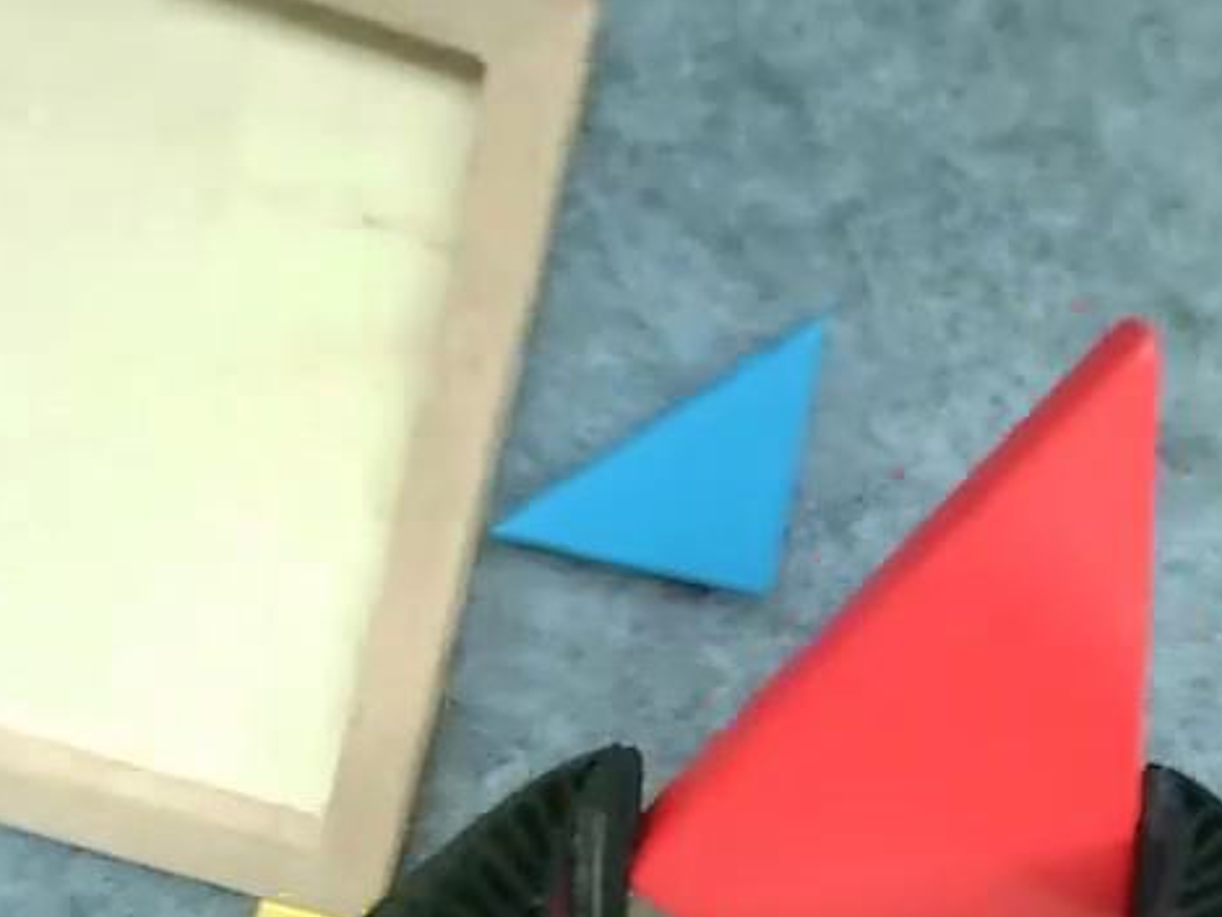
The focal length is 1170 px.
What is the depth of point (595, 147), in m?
0.137
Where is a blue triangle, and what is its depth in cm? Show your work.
Location: (689, 491)
Edges: (652, 420), (763, 590)
Apparent span = √((763 - 652)² + (590 - 420)²) = 203 px
Actual span ≈ 2.5 cm
Depth = focal length × actual span / apparent span = 1170 × 2.5 / 203 = 14.4 cm
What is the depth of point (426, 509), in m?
0.141
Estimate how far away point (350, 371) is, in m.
0.143
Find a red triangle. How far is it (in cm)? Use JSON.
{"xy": [947, 772], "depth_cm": 11.3}
